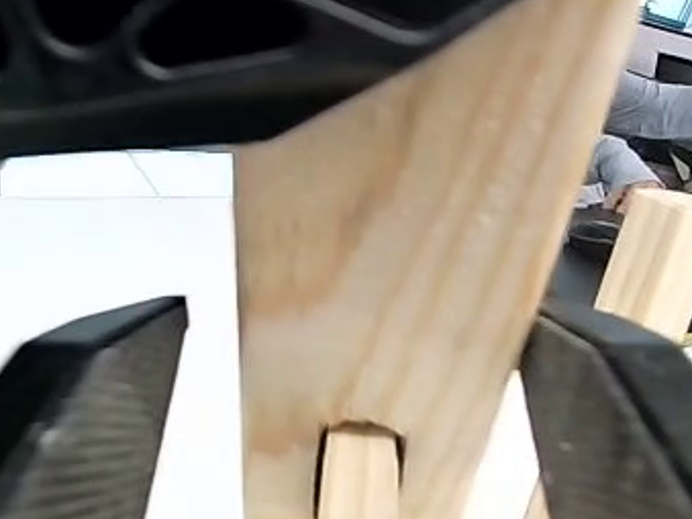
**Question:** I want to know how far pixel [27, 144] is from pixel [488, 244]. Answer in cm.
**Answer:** 5.2 cm

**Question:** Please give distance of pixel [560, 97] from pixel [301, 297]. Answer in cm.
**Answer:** 3.9 cm

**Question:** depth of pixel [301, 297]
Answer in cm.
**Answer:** 8.0 cm

